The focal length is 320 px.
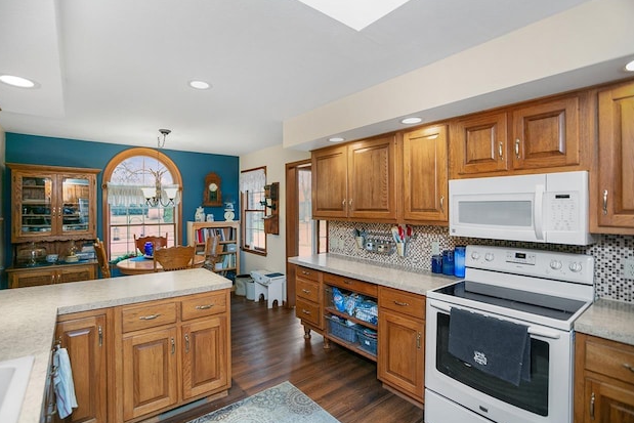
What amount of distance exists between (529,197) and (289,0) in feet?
5.86

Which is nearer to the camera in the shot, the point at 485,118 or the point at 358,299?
the point at 485,118

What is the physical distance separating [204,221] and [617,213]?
5.33 meters

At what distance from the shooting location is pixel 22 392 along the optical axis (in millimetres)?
1020

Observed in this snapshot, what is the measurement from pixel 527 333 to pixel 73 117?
14.8ft

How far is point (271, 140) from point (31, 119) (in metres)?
2.80

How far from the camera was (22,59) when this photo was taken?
59.4 inches

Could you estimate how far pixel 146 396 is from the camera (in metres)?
2.11

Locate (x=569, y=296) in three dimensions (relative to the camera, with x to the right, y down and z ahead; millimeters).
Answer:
(1575, 530, 1990)

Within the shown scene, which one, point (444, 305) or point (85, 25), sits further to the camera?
point (444, 305)

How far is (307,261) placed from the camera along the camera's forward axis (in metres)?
3.45

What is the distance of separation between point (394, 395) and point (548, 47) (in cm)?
256

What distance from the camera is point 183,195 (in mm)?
5544

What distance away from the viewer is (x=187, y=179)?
5.58 metres

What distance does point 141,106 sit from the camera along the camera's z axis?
3062 mm

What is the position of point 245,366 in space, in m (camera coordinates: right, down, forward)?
(-0.68, 1.47, 2.99)

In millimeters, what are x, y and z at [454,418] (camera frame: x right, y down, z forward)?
(882, 1331, 2043)

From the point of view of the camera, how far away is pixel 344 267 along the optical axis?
3064 millimetres

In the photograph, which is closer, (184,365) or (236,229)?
(184,365)

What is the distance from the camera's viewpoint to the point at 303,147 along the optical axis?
11.7ft

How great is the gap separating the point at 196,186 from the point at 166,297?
3841 millimetres

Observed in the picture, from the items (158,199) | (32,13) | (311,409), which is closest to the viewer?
(32,13)

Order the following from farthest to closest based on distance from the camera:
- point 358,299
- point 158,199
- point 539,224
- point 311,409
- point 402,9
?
point 158,199 → point 358,299 → point 311,409 → point 539,224 → point 402,9
